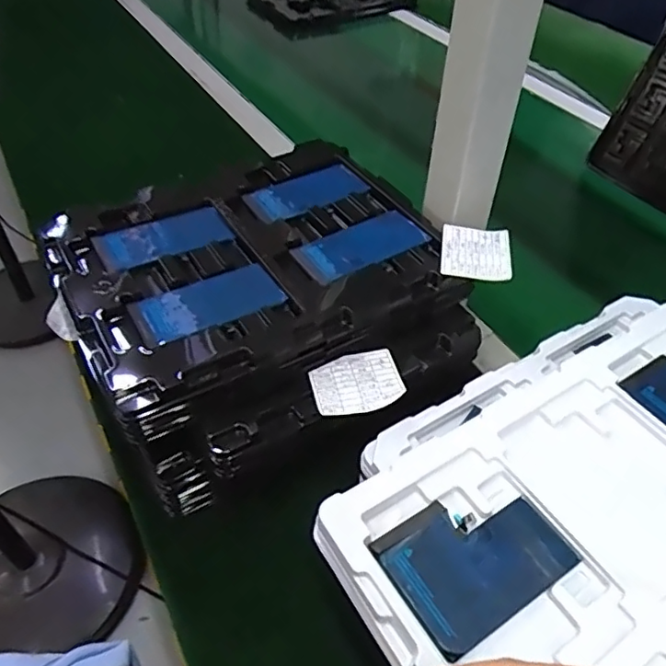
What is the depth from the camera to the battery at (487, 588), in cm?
30.7
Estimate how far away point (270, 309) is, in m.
0.415
